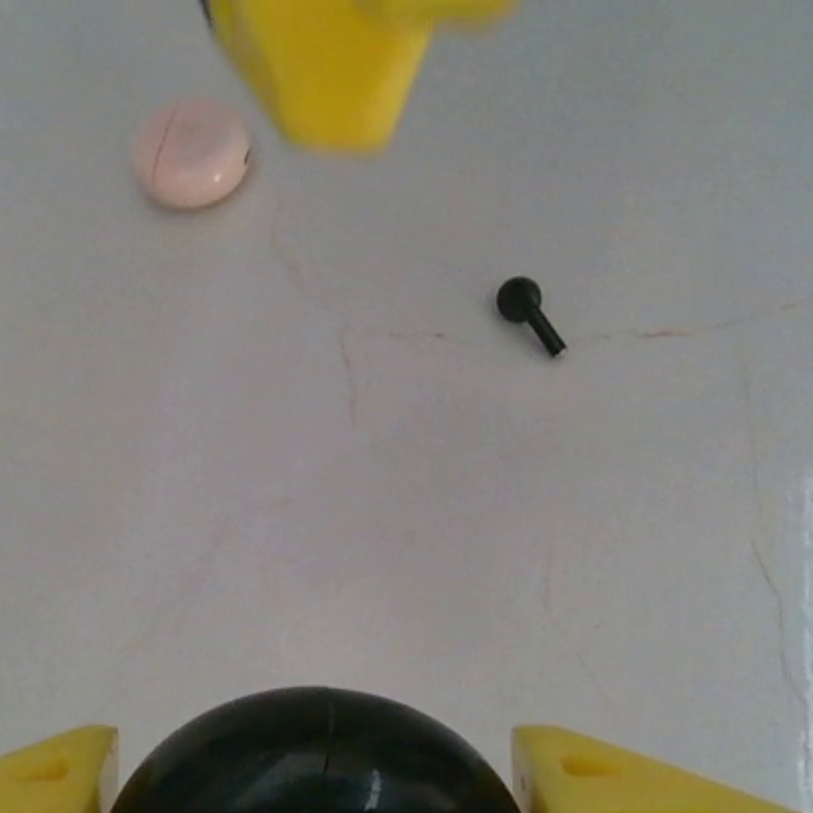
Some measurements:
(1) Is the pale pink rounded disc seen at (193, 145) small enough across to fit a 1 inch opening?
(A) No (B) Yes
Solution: A
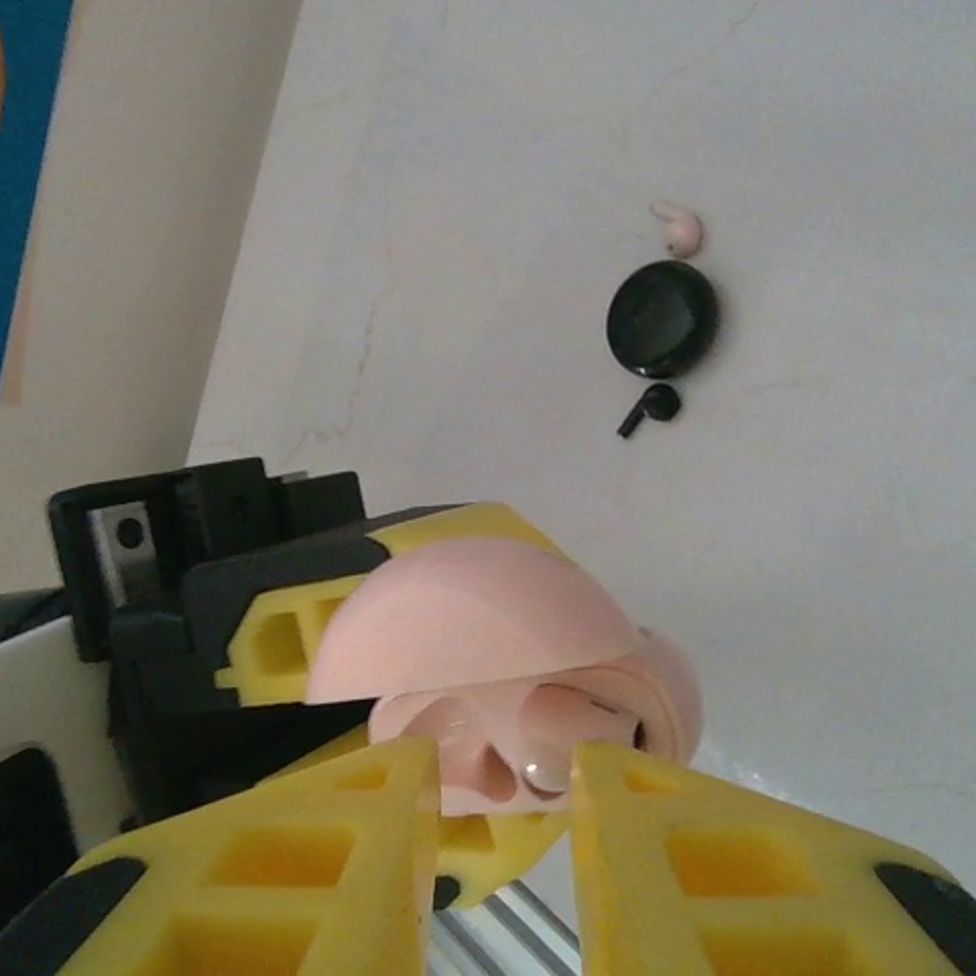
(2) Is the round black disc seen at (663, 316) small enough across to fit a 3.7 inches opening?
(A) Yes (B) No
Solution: A
